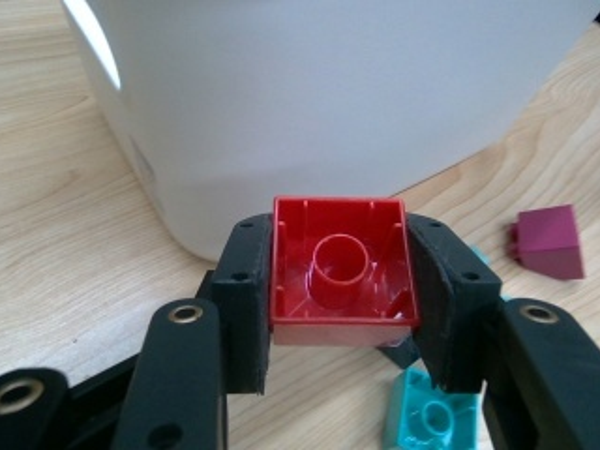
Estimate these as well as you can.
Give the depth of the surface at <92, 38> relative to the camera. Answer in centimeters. The camera is 15.3 centimeters from the surface at <92, 38>.
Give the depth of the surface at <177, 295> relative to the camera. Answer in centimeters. The camera is 19.8 centimeters from the surface at <177, 295>.
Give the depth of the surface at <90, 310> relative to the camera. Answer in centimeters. The camera is 18.6 centimeters from the surface at <90, 310>.
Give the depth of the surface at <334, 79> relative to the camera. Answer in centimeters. The camera is 12.6 centimeters from the surface at <334, 79>.
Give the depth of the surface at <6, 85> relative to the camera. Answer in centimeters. The camera is 25.8 centimeters from the surface at <6, 85>.
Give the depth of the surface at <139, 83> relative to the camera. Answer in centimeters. The camera is 12.1 centimeters from the surface at <139, 83>.
